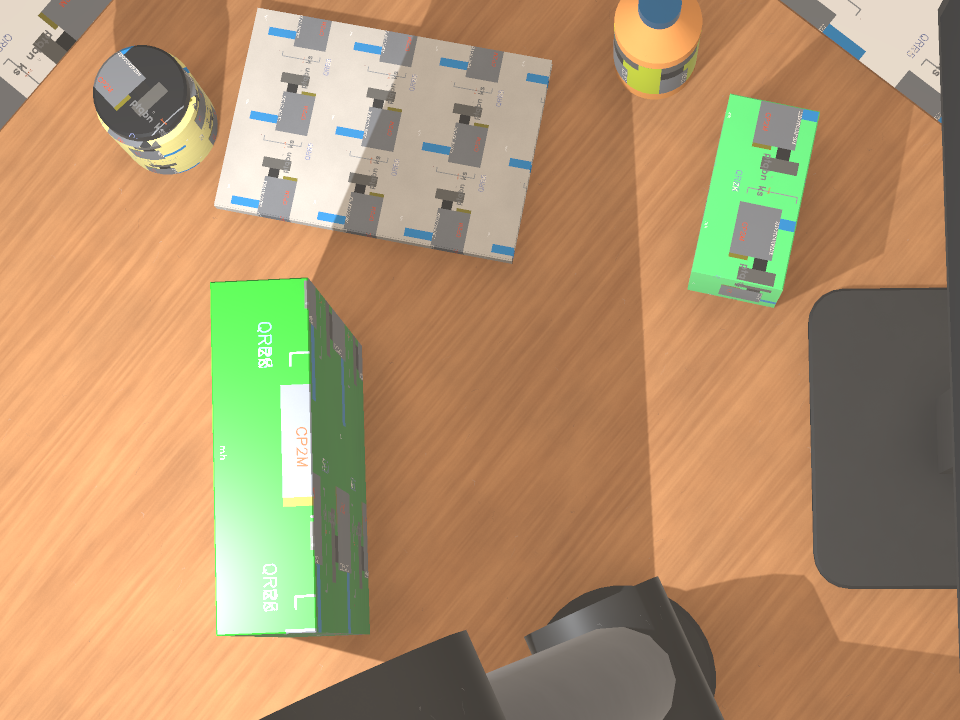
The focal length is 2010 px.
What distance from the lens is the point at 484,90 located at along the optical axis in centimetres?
151.5

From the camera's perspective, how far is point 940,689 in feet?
4.741

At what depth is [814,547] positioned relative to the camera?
1.456m

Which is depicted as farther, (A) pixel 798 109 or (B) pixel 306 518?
(A) pixel 798 109

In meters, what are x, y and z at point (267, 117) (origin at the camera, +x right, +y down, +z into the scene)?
(-0.161, -0.184, 1.522)

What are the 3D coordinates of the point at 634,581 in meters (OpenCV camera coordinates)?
(0.113, 0.162, 1.468)

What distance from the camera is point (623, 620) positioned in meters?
1.323

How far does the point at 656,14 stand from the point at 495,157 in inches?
7.27

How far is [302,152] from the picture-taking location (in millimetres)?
1516

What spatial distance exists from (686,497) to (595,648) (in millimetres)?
342

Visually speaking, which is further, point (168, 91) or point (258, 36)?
point (258, 36)

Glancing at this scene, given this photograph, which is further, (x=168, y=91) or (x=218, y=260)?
(x=218, y=260)

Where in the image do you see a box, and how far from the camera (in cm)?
(287, 463), 120.7 cm

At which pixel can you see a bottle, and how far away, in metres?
[656, 45], 1.412 metres

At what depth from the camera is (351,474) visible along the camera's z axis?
1.402m

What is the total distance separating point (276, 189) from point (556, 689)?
66.2cm

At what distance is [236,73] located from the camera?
1540mm

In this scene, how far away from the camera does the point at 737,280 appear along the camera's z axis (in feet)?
4.655

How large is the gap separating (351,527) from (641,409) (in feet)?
0.797
